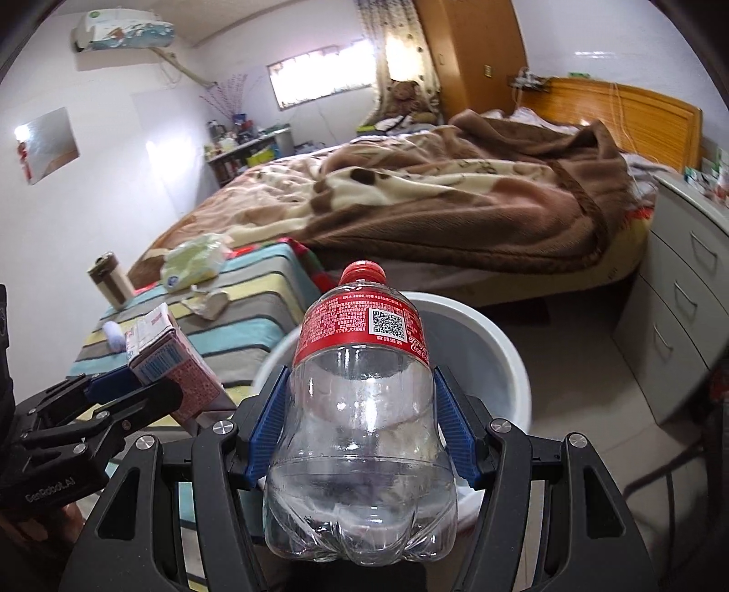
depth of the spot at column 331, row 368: 9.7 centimetres
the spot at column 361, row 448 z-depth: 7.7 centimetres
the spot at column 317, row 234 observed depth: 60.9 centimetres
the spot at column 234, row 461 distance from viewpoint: 6.5 centimetres
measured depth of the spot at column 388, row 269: 53.3 centimetres
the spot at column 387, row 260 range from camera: 52.5 centimetres
